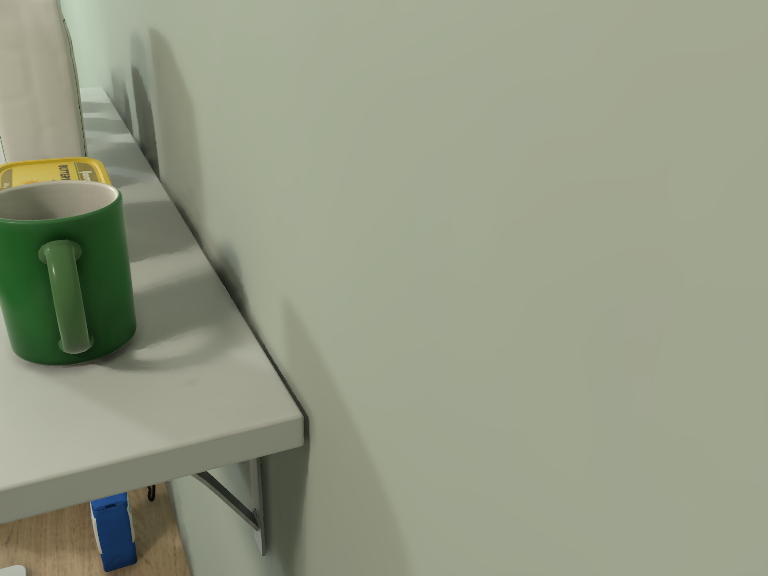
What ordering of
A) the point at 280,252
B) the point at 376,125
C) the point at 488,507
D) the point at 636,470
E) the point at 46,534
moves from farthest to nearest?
the point at 46,534
the point at 280,252
the point at 376,125
the point at 488,507
the point at 636,470

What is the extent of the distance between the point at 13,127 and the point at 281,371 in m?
0.419

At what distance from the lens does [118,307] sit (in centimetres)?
43.7

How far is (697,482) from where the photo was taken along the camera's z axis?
0.468ft

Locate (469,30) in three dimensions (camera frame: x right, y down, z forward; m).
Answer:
(0.023, -0.070, 0.191)

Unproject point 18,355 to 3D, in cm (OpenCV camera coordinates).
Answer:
(-22.4, 4.1, 43.2)

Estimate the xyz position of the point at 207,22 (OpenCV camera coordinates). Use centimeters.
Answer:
(-11.7, -17.6, 46.7)

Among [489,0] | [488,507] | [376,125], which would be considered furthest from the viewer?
[376,125]

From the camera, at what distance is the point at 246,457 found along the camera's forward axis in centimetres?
38.8

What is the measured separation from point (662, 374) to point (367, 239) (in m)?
0.151

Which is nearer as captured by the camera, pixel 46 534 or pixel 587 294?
pixel 587 294

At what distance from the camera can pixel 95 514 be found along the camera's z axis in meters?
1.191

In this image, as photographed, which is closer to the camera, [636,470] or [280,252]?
[636,470]

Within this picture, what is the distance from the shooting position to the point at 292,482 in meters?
0.457

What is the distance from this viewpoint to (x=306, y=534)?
0.445 meters

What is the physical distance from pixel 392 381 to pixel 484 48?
13.8cm

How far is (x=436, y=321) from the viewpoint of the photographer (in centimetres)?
23.6

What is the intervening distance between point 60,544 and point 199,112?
42.45 inches

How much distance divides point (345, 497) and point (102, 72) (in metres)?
1.153

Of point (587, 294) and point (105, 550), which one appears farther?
point (105, 550)

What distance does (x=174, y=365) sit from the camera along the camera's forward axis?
43.6 centimetres

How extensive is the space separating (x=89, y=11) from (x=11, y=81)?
77.8 centimetres

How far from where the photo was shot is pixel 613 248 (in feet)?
0.505
